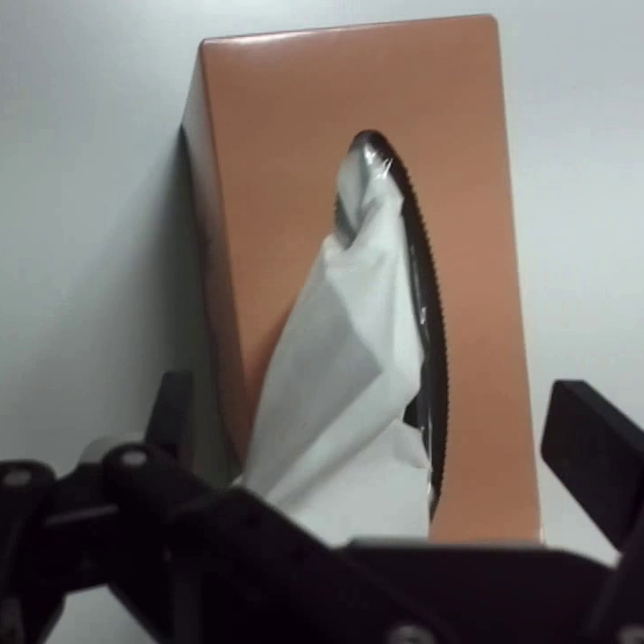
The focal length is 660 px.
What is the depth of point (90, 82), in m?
0.344
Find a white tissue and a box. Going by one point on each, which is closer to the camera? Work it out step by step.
White tissue: at (336, 466), depth ~ 21.7 cm
Box: at (296, 88), depth ~ 24.0 cm
Depths: 21.7 < 24.0
Closer to the camera: white tissue
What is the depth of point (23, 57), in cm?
33.7
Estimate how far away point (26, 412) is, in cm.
35.1
